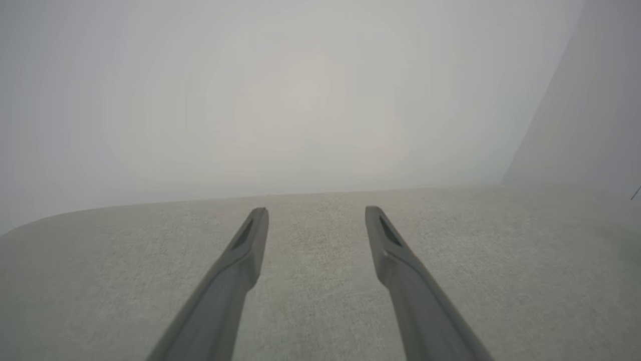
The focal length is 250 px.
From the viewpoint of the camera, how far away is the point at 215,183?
1.645 feet

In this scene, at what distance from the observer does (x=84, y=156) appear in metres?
0.42

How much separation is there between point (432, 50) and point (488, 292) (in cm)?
44.1

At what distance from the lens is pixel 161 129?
434mm

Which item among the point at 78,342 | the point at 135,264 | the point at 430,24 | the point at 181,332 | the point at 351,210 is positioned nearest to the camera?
the point at 181,332

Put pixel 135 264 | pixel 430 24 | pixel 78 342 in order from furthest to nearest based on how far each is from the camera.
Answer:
pixel 430 24, pixel 135 264, pixel 78 342

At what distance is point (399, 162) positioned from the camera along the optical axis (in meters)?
0.59

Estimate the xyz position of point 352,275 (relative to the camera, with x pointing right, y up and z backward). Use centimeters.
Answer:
(3.3, -9.6, -23.1)

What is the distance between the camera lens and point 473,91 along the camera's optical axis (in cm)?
54.5

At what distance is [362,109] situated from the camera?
507 mm

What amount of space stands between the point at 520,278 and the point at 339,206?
20.6 cm

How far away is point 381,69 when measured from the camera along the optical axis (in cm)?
47.6

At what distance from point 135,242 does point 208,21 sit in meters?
0.33

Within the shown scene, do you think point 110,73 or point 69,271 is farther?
point 110,73

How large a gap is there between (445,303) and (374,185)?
1.791ft

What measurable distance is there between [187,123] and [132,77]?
0.10m

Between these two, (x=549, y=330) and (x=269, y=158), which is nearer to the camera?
(x=549, y=330)

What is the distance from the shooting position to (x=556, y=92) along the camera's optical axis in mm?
585

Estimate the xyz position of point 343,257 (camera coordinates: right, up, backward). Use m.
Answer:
(0.025, -0.086, -0.249)

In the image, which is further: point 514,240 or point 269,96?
point 269,96

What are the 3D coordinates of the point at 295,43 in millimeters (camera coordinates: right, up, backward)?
(-39, 219, -416)

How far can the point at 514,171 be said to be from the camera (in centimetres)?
70.0

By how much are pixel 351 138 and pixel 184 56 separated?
0.34 m
